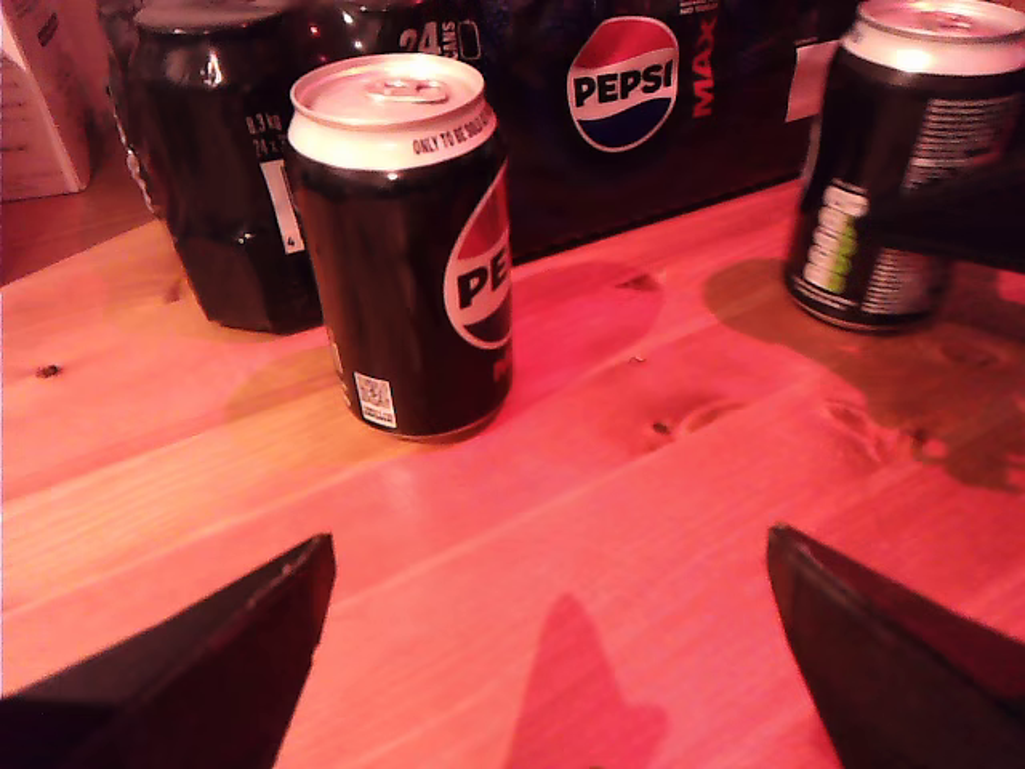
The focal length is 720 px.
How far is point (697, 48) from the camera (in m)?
0.330
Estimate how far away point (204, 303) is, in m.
0.301
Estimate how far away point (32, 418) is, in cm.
27.3
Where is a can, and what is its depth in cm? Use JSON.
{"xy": [396, 152], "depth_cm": 18.9}
